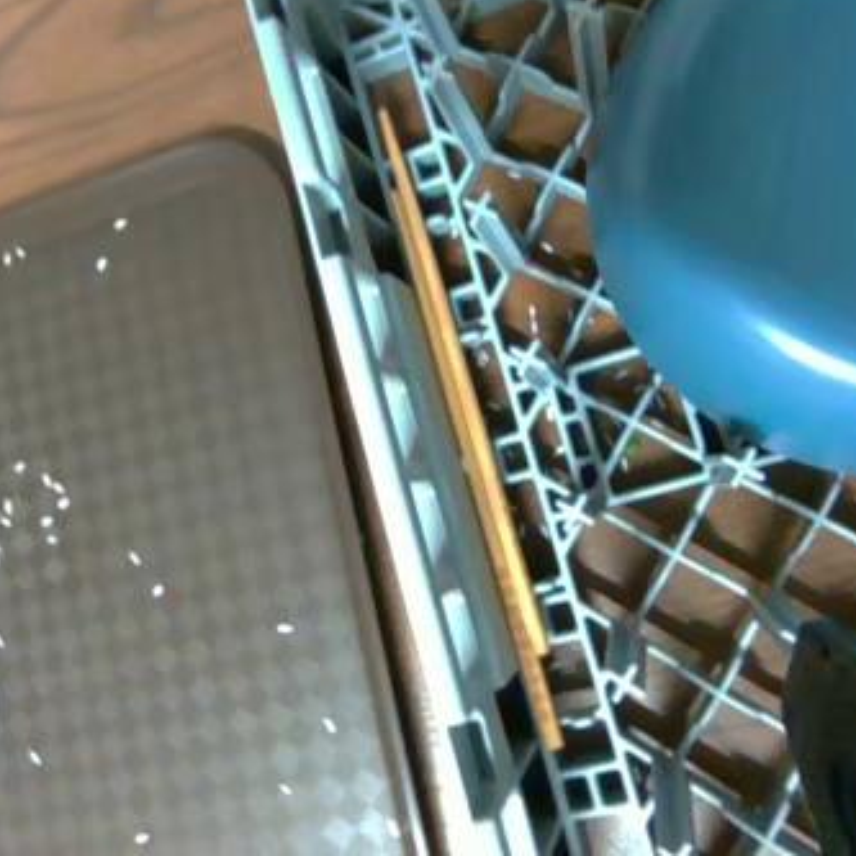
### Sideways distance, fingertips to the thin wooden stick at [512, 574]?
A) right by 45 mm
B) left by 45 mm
A

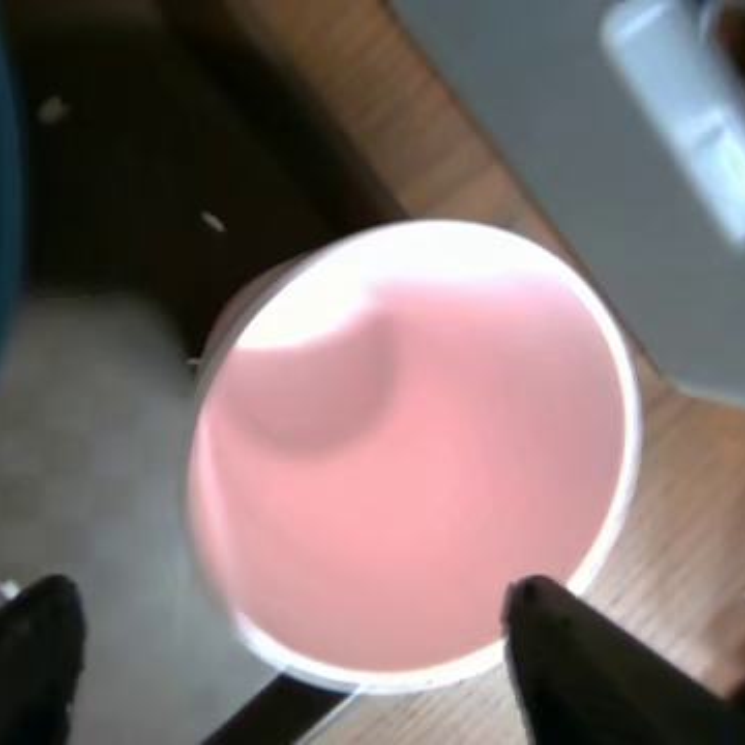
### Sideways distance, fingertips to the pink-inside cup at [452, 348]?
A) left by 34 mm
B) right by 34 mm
B

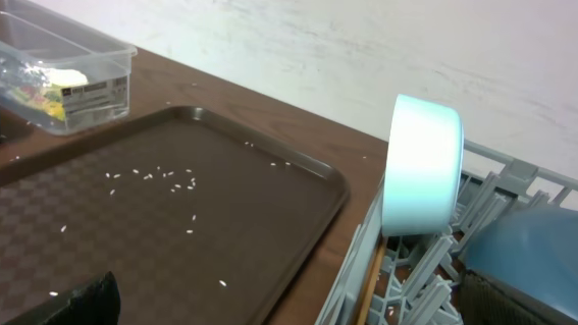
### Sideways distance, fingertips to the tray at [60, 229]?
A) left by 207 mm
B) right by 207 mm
A

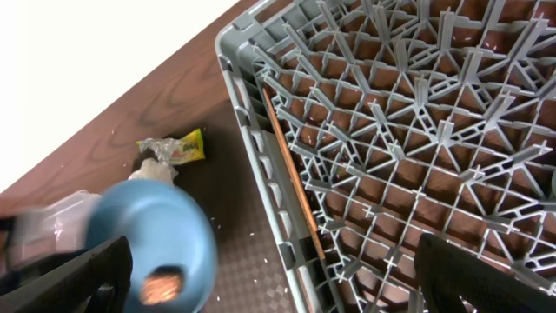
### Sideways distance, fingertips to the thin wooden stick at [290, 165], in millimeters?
Right by 20 mm

